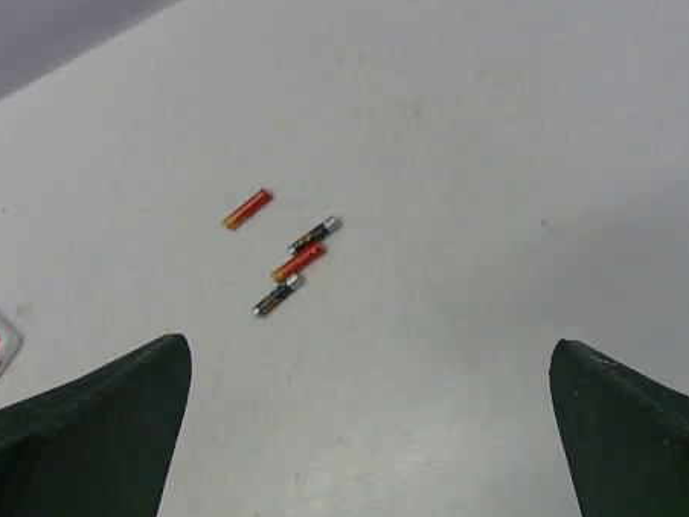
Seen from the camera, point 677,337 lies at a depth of 0.339 m.
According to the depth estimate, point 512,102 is 0.432 m from the camera.
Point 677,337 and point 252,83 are 0.389 m apart.
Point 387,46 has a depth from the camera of 0.491 m.
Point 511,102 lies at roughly 0.433 m from the camera.
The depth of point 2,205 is 0.589 m.
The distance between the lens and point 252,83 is 0.529 m.
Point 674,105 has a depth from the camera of 0.388 m.
